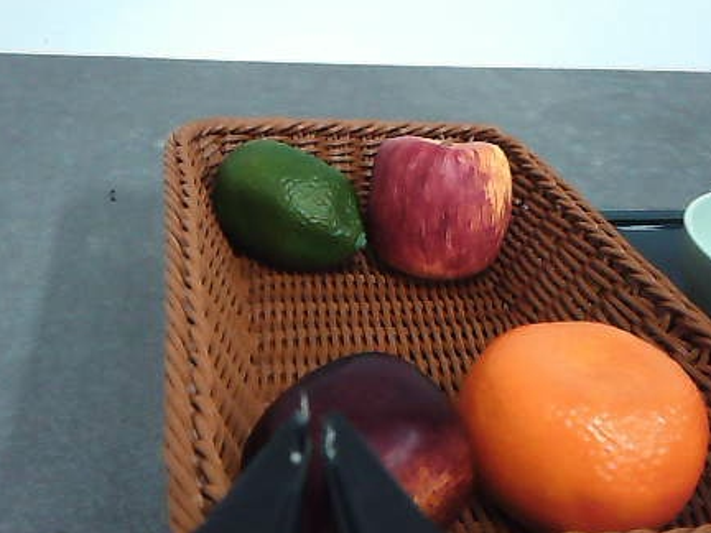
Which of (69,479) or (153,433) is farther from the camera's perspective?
(153,433)

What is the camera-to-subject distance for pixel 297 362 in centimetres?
31.9

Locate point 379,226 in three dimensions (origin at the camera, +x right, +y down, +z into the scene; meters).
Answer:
(0.012, -0.020, 0.364)

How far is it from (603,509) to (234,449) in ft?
0.356

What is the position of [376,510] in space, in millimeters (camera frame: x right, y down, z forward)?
(2, 30, 92)

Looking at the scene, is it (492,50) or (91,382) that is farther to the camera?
(492,50)

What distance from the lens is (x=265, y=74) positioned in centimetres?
68.1

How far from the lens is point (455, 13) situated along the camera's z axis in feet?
2.378

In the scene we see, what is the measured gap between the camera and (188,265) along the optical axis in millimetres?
274

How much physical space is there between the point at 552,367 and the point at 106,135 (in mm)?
395

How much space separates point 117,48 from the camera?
0.669 meters

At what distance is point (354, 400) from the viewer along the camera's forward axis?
0.213 meters

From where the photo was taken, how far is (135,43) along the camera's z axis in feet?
2.198

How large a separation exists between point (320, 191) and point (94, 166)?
20.1 cm

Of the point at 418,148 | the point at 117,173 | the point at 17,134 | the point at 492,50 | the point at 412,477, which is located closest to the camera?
the point at 412,477

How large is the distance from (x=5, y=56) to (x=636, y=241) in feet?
1.776

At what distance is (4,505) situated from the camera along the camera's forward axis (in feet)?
0.829

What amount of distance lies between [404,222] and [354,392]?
15.0cm

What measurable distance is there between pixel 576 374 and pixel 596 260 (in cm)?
11.2

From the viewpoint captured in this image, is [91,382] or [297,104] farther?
[297,104]

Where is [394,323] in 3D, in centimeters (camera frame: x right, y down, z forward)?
(1.8, 2.7, 35.2)

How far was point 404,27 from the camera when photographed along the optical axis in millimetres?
720

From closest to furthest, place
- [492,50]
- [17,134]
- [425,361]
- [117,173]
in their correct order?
[425,361]
[117,173]
[17,134]
[492,50]
